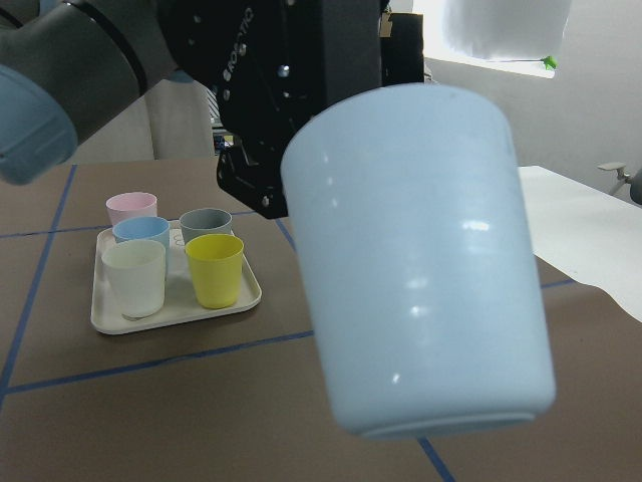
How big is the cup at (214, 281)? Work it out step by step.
Physical size ≈ 10.3 cm
Edges: (214, 234), (214, 308)
Size in the image = 308 − 234 = 74 px
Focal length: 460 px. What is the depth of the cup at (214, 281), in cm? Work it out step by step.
Depth = focal length × physical size ÷ size in the image = 460 × 10.3 ÷ 74 = 64.0 cm
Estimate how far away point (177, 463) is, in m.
0.423
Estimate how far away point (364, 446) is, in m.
0.447
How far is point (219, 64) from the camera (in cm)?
23.1
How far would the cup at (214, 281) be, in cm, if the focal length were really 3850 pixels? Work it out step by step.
Depth = focal length × physical size ÷ size in the image = 3850 × 10.3 ÷ 74 = 535.9 cm
